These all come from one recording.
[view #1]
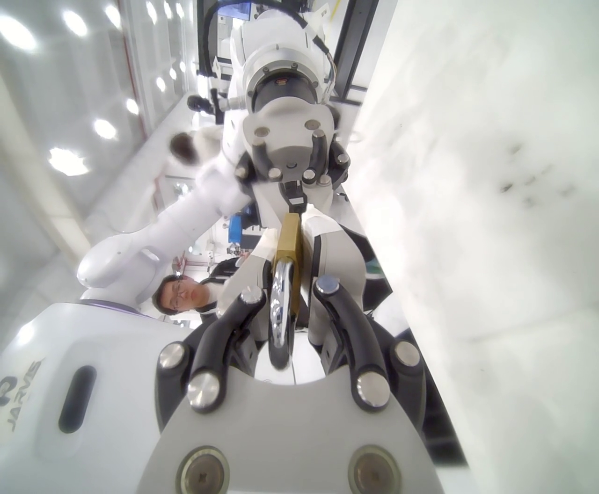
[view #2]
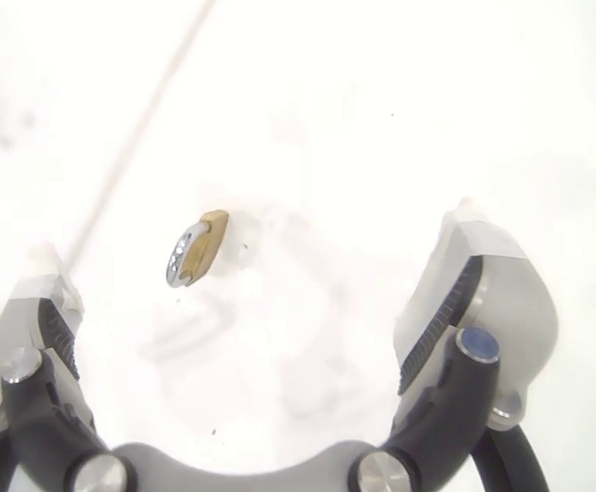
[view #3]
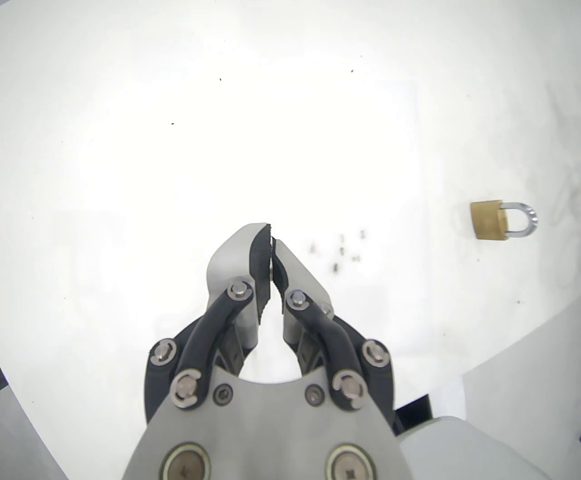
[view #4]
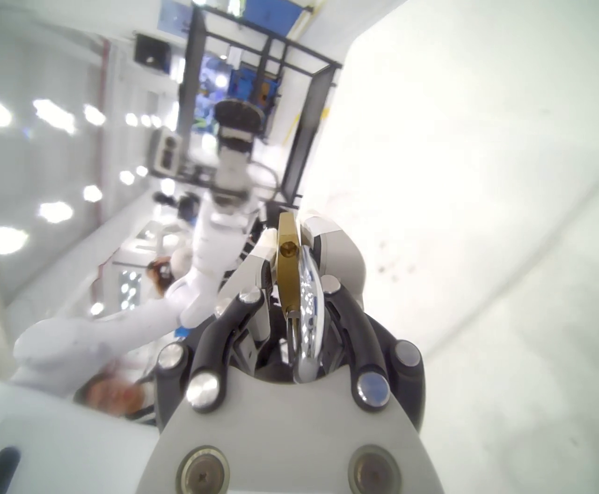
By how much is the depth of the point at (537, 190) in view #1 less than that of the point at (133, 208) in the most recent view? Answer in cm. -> 505.0 centimetres
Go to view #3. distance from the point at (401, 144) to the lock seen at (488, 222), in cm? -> 13.3 centimetres
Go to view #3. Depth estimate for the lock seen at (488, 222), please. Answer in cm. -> 23.1 centimetres
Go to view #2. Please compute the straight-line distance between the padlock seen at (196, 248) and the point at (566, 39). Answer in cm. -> 23.7 centimetres
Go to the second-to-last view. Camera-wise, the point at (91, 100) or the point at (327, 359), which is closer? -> the point at (327, 359)
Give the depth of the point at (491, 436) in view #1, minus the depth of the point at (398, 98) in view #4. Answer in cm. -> -14.7 centimetres
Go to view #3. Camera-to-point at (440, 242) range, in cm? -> 24.3 centimetres
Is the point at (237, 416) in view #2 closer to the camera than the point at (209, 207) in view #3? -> no
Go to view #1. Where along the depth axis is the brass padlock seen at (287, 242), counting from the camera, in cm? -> 9.8 centimetres
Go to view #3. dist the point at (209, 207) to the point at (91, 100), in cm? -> 15.2 centimetres
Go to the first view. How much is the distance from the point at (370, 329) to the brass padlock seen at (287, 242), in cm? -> 4.7 centimetres
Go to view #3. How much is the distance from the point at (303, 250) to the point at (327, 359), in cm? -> 15.8 centimetres
